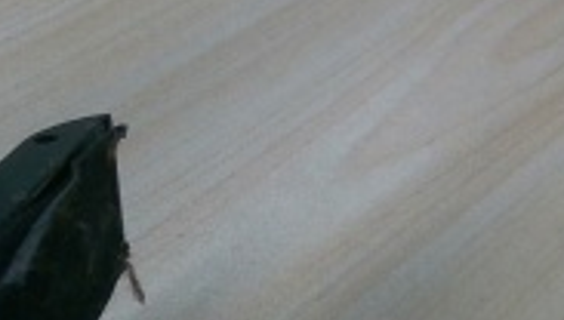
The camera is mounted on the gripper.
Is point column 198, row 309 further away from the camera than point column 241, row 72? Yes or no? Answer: no
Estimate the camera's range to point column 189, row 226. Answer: 0.137 meters
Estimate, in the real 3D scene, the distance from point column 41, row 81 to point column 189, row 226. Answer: 0.047 meters
